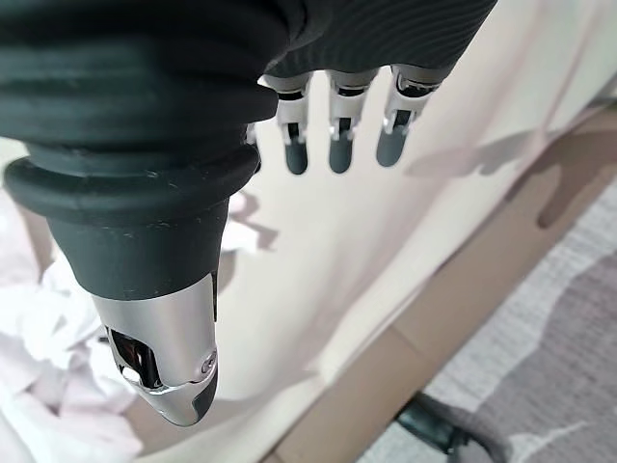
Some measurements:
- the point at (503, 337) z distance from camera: 57.6 centimetres
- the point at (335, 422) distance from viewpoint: 37.8 centimetres
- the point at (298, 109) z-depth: 13.8 centimetres
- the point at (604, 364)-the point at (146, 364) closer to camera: the point at (146, 364)
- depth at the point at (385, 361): 38.3 centimetres
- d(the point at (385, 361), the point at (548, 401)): 36.6 centimetres
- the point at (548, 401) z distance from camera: 51.6 centimetres
